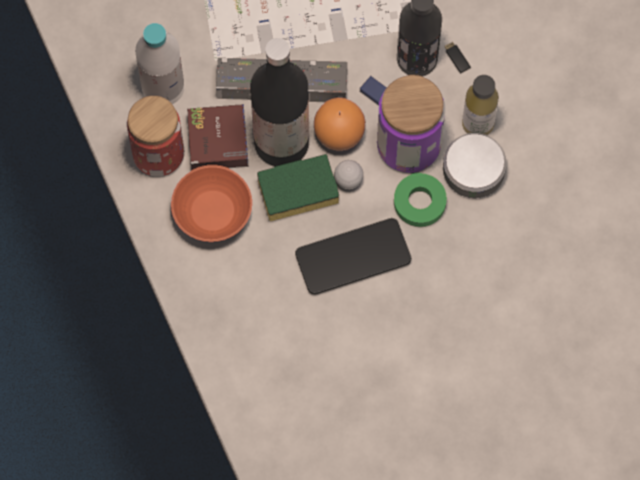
the plug seen at [457, 57] depth estimate:
3.15 metres
measured distance the bowl seen at [211, 203] to the can seen at [474, 165]:
0.36 metres
est. distance the plug seen at [457, 57] to the spot at [229, 81]:
0.32 metres
straight-line distance the spot at [633, 74] to the ball seen at [348, 174]:
0.43 metres
